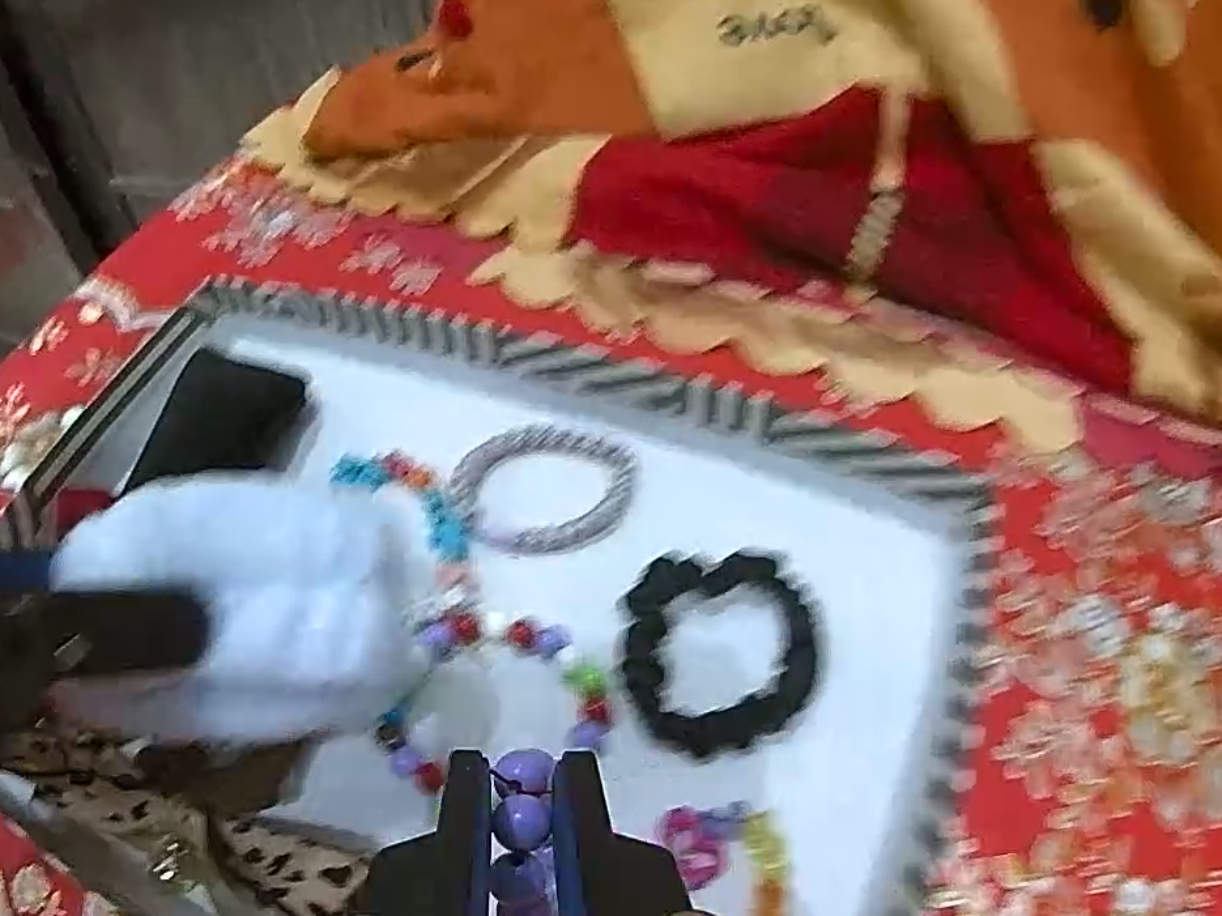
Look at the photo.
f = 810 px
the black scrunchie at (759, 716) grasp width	6.0 centimetres.
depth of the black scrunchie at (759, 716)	22.4 centimetres.
